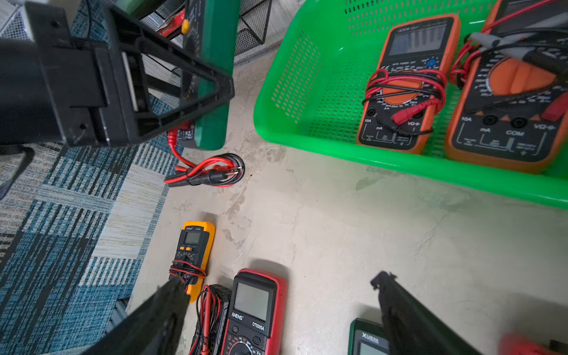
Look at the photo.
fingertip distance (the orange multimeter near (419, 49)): 30.3 cm
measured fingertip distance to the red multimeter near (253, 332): 23.4 cm
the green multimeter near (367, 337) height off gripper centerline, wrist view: 14.1 cm down
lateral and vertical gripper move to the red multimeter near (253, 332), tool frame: 3.8 cm left; 21.2 cm down
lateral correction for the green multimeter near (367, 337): 8.8 cm right
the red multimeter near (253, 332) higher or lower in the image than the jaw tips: lower
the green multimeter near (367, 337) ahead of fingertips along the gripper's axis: 5.2 cm
